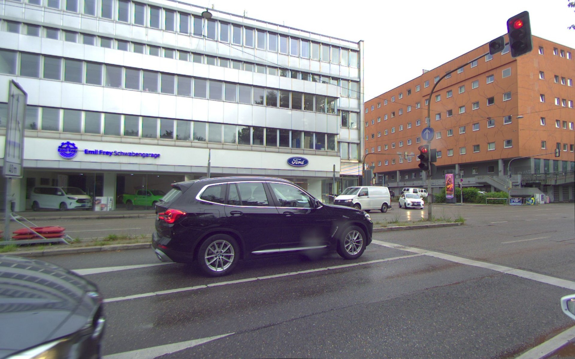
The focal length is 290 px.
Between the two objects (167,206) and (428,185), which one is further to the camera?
(428,185)

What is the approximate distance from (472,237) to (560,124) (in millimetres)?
65581

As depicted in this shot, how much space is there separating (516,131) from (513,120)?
176 cm

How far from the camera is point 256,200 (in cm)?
554

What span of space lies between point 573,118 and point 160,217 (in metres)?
82.0

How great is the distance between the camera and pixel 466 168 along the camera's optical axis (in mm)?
60558

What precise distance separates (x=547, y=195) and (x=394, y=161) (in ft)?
101

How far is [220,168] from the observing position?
24678 mm

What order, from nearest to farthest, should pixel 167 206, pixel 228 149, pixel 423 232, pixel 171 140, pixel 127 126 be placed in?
pixel 167 206, pixel 423 232, pixel 171 140, pixel 228 149, pixel 127 126

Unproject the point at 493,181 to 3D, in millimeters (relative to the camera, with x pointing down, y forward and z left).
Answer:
(-69, 49503, -34302)

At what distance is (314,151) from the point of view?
28.0 m

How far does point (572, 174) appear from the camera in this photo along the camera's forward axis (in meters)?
49.1

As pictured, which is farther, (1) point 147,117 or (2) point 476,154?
(2) point 476,154

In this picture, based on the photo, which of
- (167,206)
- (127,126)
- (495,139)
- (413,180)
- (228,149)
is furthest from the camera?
(413,180)

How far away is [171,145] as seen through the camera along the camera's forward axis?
916 inches

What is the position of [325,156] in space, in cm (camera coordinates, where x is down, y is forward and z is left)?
(-236, 2836, -342)

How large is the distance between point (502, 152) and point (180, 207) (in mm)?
60336

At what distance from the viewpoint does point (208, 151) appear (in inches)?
834

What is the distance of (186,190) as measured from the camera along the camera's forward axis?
483cm

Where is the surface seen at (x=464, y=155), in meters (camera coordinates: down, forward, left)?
(-4.87, 57.54, -34.08)

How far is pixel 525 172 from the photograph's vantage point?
50.5m

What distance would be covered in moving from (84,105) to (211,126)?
10.5m

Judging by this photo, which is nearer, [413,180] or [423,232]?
[423,232]
